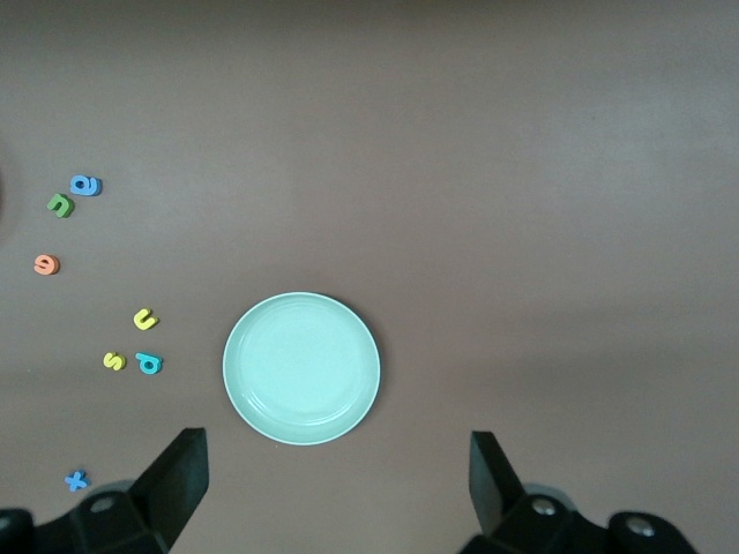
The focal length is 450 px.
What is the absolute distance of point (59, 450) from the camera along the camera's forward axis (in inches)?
23.90

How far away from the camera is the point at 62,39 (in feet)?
1.79

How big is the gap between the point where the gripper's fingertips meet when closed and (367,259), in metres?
0.41

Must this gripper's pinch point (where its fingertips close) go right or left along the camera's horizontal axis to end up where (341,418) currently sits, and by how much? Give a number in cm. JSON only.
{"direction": "left", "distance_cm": 2.9}

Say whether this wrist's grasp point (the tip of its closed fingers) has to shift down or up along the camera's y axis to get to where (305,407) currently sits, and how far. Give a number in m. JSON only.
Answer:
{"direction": "down", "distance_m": 0.110}

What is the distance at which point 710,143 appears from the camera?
1.780 feet

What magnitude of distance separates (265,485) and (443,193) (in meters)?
0.46

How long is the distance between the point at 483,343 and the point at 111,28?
608mm

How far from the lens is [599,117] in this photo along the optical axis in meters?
0.54

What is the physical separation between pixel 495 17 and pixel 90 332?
2.139 feet

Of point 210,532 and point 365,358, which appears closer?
point 365,358

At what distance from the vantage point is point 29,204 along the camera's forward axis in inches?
22.47

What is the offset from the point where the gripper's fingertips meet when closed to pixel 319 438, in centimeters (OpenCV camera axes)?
(-5.8, 14.5, 41.1)

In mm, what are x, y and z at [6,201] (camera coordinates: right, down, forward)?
(-472, -100, 571)

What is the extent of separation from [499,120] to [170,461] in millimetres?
531

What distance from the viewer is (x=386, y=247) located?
56.6 cm

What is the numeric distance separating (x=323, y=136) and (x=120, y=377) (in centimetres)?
41.7

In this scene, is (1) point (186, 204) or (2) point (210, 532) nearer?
(1) point (186, 204)

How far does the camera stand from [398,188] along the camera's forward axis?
55.8cm

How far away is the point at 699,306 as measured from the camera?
564 mm

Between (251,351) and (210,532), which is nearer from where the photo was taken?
(251,351)

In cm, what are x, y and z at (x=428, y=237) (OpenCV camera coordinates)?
(7.1, -5.2, 56.3)

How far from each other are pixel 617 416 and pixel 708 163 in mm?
338

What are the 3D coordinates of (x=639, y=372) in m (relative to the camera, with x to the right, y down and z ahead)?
(0.346, 0.121, 0.575)

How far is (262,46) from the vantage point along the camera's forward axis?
21.36 inches
